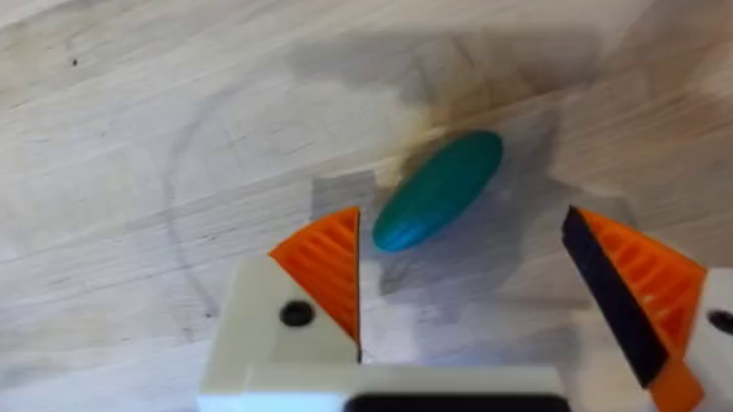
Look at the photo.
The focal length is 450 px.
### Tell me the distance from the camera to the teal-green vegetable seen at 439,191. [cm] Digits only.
23.4

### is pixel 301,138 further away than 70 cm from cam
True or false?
False.

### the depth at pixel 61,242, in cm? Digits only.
30.0

